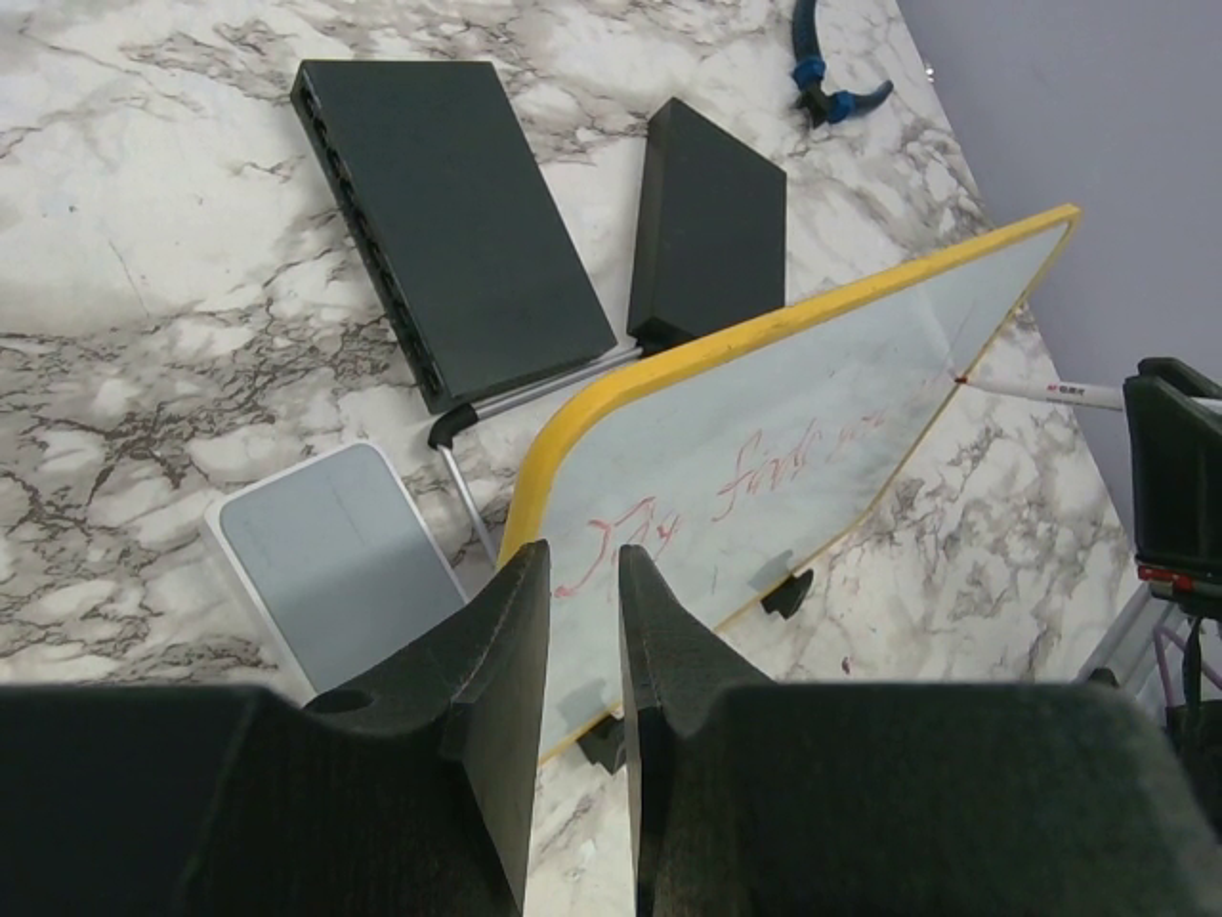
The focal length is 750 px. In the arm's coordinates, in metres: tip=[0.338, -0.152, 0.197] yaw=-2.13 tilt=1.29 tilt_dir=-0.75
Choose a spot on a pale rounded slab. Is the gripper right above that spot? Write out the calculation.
Pale rounded slab: at (335, 574)
Going straight down, the gripper lands at: (341, 652)
Offset right in the picture ≈ -0.011 m
Offset up in the picture ≈ 0.026 m
Picture right, in the arm's axes = (cos(yaw), sin(yaw)) = (cos(-2.13), sin(-2.13)) = (-0.531, -0.848)
Picture up, in the arm's axes = (-sin(yaw), cos(yaw)) = (0.848, -0.531)
Move = offset right × picture right + offset up × picture up = -0.011 × (-0.531, -0.848) + 0.026 × (0.848, -0.531) = (0.028, -0.004) m
Target = tip + move = (0.338, -0.152) + (0.028, -0.004) = (0.366, -0.156) m
Length of the move = √(0.028² + (-0.004)²) = 0.028 m
Lined up (within 0.02 m)? 0.028 ≥ 0.02, so no
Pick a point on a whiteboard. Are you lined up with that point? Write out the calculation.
Whiteboard: at (783, 451)
Going straight down, the gripper lands at: (341, 652)
Offset right in the picture ≈ 0.093 m
Offset up in the picture ≈ 0.055 m
Picture right, in the arm's axes = (cos(yaw), sin(yaw)) = (cos(-2.13), sin(-2.13)) = (-0.531, -0.848)
Picture up, in the arm's axes = (-sin(yaw), cos(yaw)) = (0.848, -0.531)
Move = offset right × picture right + offset up × picture up = 0.093 × (-0.531, -0.848) + 0.055 × (0.848, -0.531) = (-0.003, -0.108) m
Target = tip + move = (0.338, -0.152) + (-0.003, -0.108) = (0.335, -0.260) m
Length of the move = √((-0.003)² + (-0.108)²) = 0.108 m
Lined up (within 0.02 m)? 0.108 ≥ 0.02, so no
